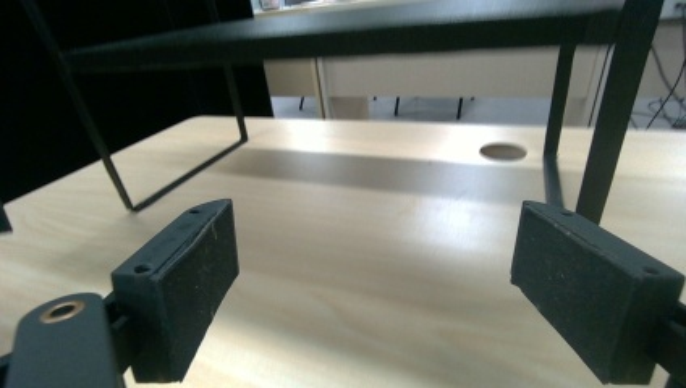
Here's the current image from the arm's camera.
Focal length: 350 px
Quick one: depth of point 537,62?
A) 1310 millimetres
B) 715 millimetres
A
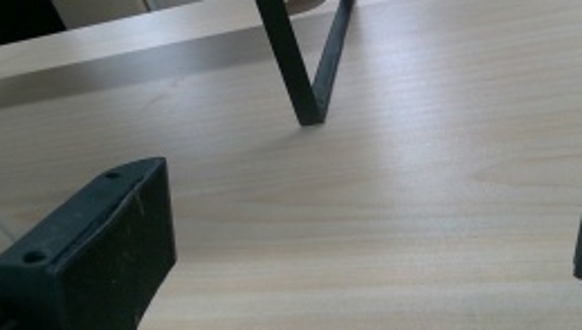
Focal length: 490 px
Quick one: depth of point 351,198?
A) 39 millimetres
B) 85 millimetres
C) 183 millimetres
C
